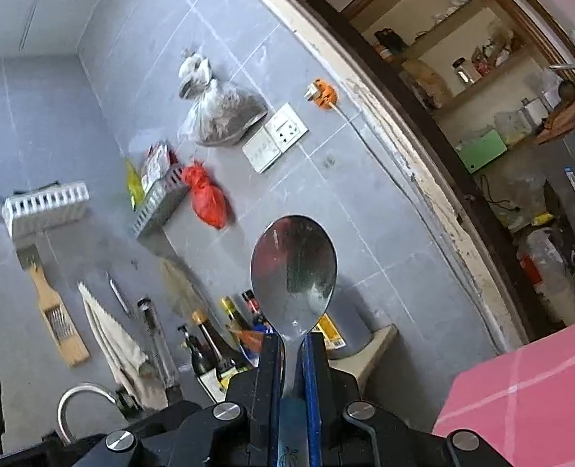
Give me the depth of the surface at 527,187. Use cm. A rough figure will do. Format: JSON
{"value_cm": 152}
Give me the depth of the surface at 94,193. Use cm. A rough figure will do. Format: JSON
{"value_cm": 101}
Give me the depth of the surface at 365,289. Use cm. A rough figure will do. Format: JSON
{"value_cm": 76}
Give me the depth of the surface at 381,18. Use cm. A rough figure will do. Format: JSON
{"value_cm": 177}
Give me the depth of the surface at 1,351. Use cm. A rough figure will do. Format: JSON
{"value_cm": 59}
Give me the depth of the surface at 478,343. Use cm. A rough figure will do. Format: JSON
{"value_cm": 64}
